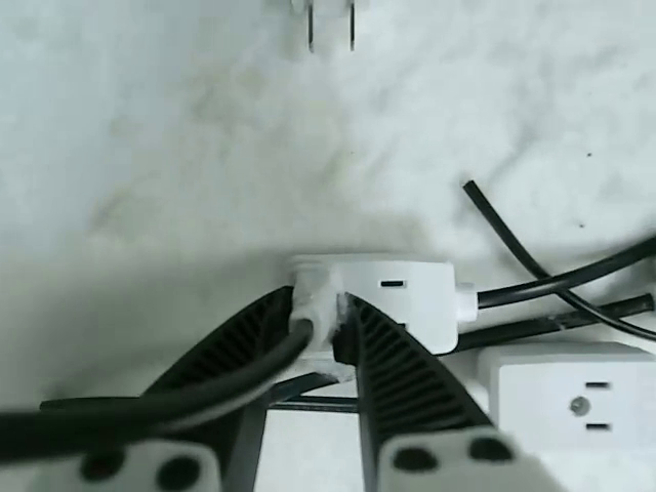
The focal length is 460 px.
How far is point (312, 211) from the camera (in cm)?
14.6
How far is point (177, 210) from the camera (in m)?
0.14
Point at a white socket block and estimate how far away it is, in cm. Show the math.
Position in the image: (559, 395)
Opposite edges: (567, 344), (568, 447)
Size in the image = √((568 - 567)² + (447 - 344)²) = 103 px
True size ≈ 2.9 cm
Depth = focal length · true size / size in the image = 460 · 2.9 / 103 = 13.0 cm
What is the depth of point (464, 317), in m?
0.14
